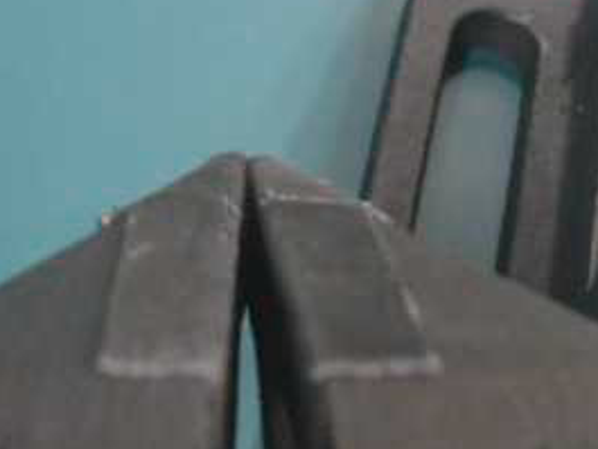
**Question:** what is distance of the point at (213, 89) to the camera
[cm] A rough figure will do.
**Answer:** 25 cm.

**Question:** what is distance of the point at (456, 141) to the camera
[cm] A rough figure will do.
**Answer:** 25 cm.

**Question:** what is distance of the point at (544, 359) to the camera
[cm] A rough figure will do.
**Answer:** 9 cm.

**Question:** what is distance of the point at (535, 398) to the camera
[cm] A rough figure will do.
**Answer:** 8 cm.

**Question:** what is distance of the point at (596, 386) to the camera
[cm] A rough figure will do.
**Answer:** 8 cm.

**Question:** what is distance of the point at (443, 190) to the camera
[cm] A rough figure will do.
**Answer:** 24 cm.

